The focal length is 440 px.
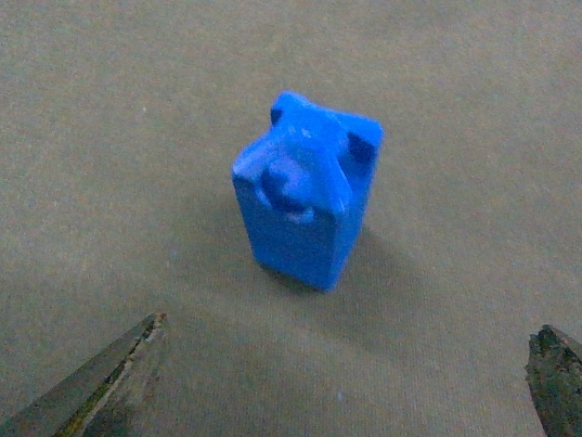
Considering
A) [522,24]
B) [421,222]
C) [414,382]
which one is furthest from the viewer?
[522,24]

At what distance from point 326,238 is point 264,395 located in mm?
86

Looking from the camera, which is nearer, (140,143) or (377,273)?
(377,273)

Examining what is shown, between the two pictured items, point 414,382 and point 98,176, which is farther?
point 98,176

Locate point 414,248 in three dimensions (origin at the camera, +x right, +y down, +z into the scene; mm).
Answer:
(67, 17, 233)

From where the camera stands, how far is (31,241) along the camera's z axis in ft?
0.799

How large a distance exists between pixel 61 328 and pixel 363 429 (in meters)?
0.155

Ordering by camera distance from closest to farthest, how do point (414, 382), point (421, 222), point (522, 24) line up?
point (414, 382)
point (421, 222)
point (522, 24)

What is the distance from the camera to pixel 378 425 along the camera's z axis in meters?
0.192

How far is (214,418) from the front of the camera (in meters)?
0.197

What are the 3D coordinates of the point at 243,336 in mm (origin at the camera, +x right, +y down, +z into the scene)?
(-23, 58, 213)

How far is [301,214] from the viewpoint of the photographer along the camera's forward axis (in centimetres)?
15.9

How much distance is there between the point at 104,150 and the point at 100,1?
0.149 m

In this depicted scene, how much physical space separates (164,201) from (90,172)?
0.169 ft

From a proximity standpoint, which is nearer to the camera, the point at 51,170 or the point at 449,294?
the point at 449,294

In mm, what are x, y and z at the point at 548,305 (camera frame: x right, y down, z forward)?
(133, 45, 216)

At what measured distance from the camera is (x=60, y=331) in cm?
21.9

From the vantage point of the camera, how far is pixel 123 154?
10.67 inches

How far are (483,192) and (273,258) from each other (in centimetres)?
13.4

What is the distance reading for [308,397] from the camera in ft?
0.653

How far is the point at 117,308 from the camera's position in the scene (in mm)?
223

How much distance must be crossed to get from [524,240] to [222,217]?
0.169 meters

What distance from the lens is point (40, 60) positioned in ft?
1.026
